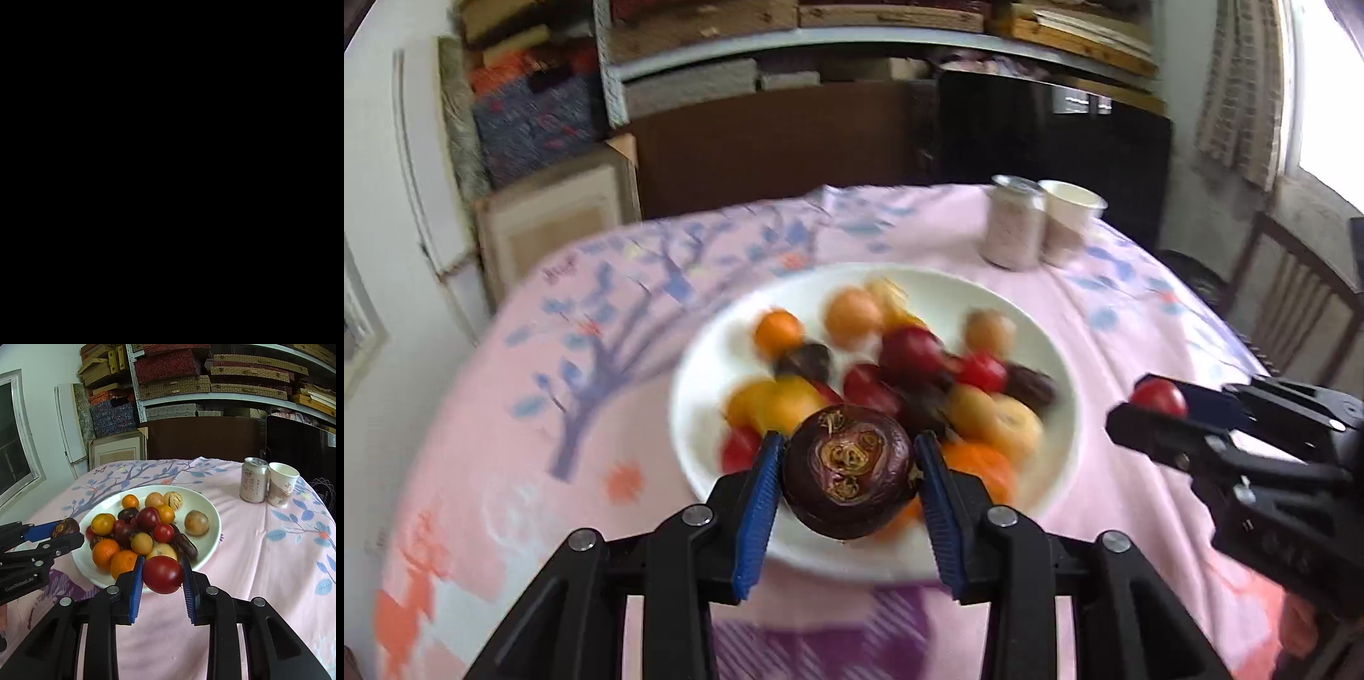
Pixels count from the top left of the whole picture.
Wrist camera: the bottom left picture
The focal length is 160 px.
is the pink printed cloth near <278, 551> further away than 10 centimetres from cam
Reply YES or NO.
YES
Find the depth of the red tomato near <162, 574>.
around 9.9 centimetres
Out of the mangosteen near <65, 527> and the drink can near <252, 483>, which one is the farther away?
the drink can
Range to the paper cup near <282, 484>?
around 25.9 centimetres
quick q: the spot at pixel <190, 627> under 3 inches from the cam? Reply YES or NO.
NO
